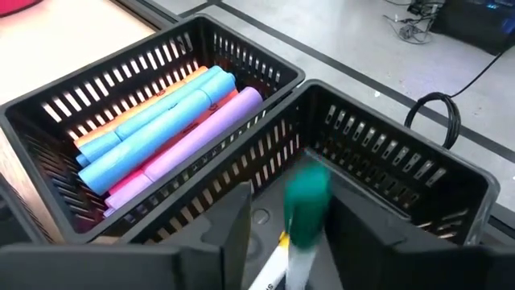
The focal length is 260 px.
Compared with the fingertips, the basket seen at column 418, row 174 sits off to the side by 3.1 inches right.
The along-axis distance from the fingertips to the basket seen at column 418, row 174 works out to 1.4 inches.
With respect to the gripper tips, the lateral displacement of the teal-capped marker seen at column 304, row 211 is 0.2 inches right.
